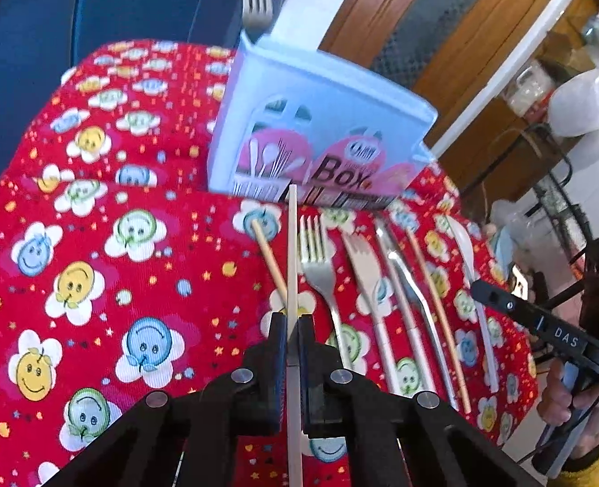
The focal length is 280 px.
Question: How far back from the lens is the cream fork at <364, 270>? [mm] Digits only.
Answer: 204

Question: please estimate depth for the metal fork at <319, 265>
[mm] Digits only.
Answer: 196

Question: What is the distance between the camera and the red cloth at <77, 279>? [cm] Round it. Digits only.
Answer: 12

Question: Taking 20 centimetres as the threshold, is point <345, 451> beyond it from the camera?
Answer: no

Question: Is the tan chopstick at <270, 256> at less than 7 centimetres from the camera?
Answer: no

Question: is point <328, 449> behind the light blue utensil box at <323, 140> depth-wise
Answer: no

